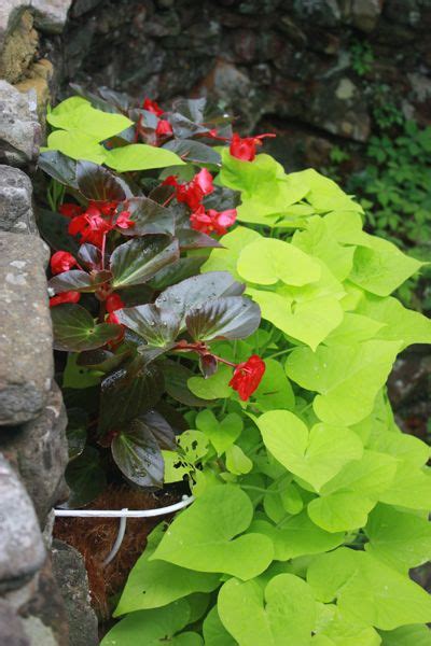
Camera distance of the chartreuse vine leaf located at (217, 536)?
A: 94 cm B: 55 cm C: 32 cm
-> A
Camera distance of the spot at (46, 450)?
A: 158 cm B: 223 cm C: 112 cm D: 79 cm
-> D
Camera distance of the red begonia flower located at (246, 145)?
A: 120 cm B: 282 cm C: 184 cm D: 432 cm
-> A
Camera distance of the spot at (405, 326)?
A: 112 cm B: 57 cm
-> A
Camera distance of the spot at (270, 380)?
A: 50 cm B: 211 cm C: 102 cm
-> C
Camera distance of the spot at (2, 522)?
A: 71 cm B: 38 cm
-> A
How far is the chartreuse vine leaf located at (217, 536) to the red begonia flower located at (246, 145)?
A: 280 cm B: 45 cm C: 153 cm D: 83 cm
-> B
